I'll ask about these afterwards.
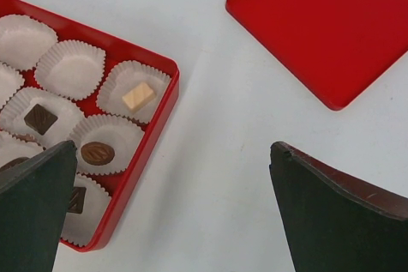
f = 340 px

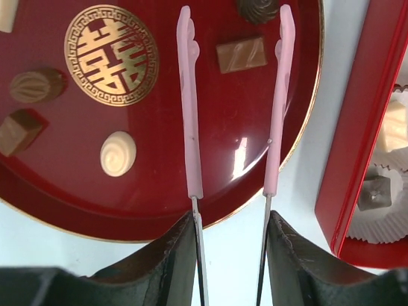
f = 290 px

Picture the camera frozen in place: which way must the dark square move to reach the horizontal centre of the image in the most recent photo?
left

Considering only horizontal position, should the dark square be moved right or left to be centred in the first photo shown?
right

